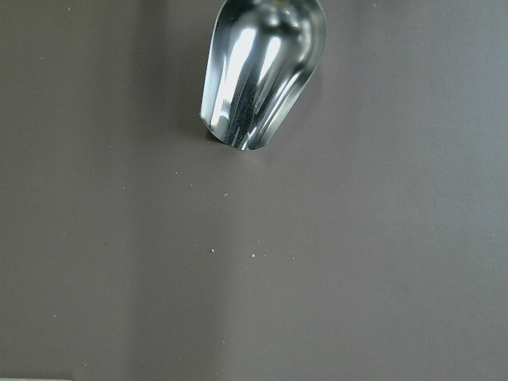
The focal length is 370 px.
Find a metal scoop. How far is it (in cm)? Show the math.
Location: (267, 48)
Endpoints: (208, 63), (307, 79)
Size in pixels = √((307 - 208)² + (79 - 63)²) = 100 px
Real size ≈ 8.8 cm
Distance = focal length · real size / size in pixels = 370 · 8.8 / 100 = 32.6 cm
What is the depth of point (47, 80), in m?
0.370
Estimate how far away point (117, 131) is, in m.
0.364
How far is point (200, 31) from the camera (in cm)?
35.9
